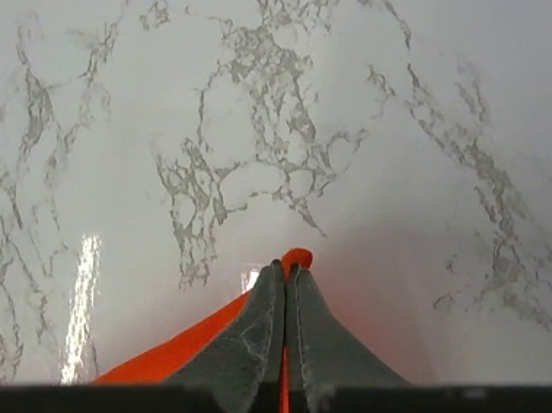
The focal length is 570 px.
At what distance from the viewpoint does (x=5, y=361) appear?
23.5 cm

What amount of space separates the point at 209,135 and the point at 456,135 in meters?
0.084

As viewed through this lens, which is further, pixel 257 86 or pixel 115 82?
pixel 115 82

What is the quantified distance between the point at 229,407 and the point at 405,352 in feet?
0.479

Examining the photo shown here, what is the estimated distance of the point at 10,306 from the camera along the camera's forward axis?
23.4 cm

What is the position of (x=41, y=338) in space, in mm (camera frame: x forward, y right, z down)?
(228, -93, 52)

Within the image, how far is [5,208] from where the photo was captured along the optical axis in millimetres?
236

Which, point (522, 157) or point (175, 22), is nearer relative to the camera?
point (522, 157)

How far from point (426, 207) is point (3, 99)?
17.6 centimetres

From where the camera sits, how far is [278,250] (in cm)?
19.2

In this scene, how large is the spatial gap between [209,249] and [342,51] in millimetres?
81

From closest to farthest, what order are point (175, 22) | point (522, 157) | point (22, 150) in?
point (522, 157)
point (175, 22)
point (22, 150)

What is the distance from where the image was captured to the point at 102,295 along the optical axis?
0.218m

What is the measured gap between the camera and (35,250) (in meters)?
0.230

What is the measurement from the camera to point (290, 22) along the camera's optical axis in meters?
0.191

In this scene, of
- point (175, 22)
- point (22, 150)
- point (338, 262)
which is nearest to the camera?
point (338, 262)

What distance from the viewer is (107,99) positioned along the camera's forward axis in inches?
8.57

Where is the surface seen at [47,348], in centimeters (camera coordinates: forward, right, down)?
(22.7, -9.0, 5.6)

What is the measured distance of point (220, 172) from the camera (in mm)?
200

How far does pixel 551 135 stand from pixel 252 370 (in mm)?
122

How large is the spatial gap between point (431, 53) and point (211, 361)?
126 millimetres

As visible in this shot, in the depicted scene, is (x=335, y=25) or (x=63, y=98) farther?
(x=63, y=98)

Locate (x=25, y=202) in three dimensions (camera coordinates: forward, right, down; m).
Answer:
(0.232, -0.101, -0.001)
